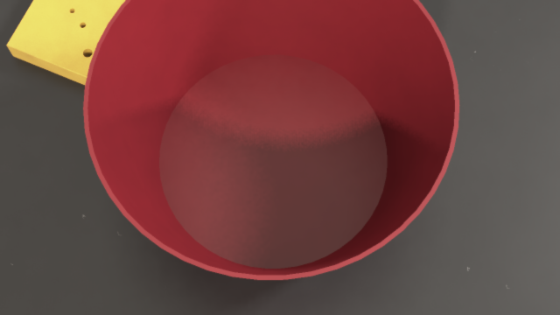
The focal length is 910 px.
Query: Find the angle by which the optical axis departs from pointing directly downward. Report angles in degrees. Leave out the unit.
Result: 20
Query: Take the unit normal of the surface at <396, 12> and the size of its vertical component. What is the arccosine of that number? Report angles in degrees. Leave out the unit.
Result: 75
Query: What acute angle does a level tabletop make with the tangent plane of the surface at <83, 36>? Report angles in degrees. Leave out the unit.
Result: 0
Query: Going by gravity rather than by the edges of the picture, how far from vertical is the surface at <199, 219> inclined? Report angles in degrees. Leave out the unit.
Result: 90
